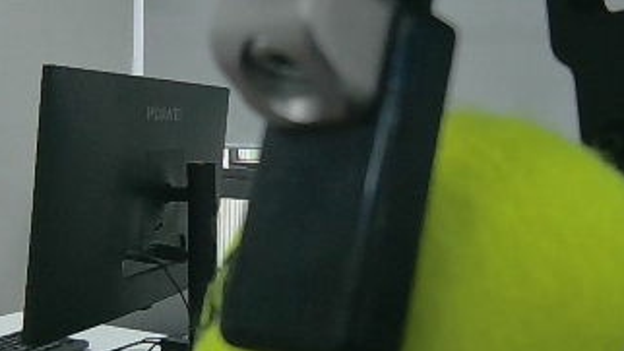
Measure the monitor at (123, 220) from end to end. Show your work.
True span ≈ 30.7 cm
Edge pixels: (116, 316), (135, 76)
Span in the image = √((135 - 116)² + (316 - 76)²) = 241 px
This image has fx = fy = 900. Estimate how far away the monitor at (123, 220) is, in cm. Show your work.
Depth = focal length · true span / span in the image = 900 · 30.7 / 241 = 114.6 cm
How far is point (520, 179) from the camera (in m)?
0.099
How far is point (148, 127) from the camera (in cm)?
118.9
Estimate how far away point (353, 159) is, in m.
0.093
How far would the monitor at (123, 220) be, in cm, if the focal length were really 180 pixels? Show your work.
Depth = focal length · true span / span in the image = 180 · 30.7 / 241 = 22.9 cm
